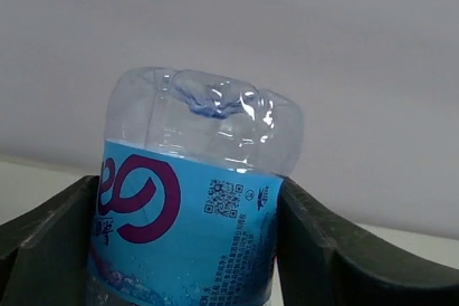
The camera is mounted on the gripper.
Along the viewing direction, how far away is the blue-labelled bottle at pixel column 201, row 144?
approx. 12 centimetres
